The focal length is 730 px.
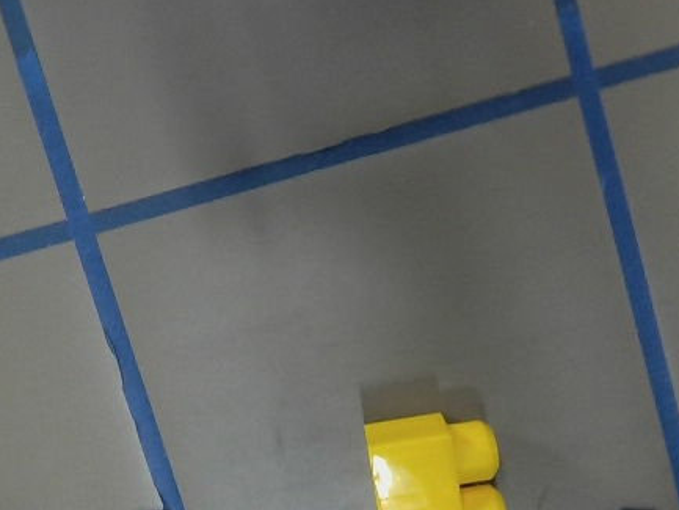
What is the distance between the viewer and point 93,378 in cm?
31.6

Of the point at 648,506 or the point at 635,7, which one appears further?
the point at 648,506

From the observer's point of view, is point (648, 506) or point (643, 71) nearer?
point (643, 71)

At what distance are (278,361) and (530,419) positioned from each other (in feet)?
0.38

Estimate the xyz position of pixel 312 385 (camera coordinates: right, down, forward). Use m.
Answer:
(-0.012, 0.057, 0.317)

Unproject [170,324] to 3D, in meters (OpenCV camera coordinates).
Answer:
(-0.073, 0.030, 0.313)

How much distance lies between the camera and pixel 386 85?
0.988 ft

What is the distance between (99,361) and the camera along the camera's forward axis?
1.033 feet

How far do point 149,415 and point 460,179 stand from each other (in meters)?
0.17

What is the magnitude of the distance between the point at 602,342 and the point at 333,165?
0.14 metres

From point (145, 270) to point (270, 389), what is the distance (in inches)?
2.94

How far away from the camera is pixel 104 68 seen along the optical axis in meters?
0.30

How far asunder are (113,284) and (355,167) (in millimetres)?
115

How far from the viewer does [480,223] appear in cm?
30.9

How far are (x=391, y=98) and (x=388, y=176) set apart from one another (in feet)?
0.11

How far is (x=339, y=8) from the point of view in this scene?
297 mm

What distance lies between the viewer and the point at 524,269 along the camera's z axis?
1.022ft

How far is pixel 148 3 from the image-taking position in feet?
0.97

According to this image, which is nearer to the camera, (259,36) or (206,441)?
(259,36)

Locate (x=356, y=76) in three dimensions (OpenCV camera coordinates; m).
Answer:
(0.007, -0.074, 0.301)

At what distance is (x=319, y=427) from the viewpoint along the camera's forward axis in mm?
319
